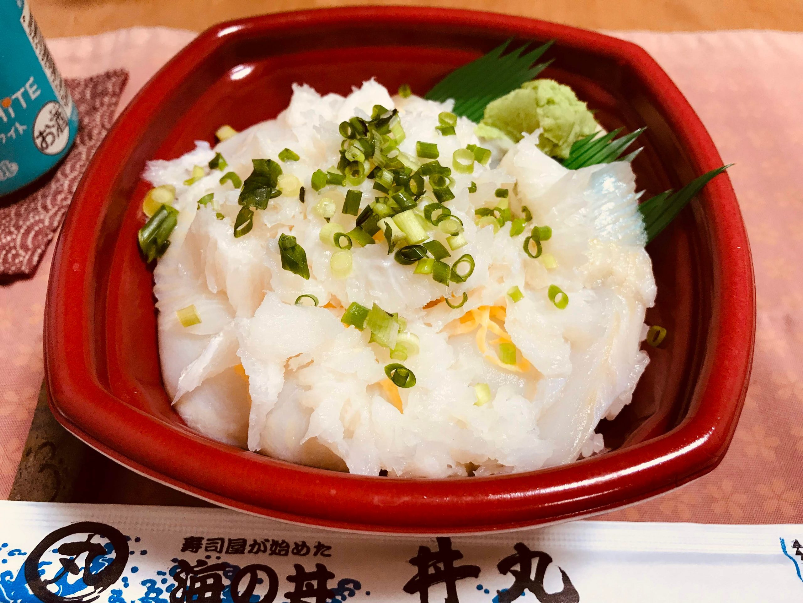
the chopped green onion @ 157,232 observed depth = 18.8 cm.
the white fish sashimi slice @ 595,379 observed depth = 17.0 cm.
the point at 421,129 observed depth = 19.4 cm.
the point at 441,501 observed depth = 13.6 cm.
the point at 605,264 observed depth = 18.2 cm.
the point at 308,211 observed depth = 17.5 cm.
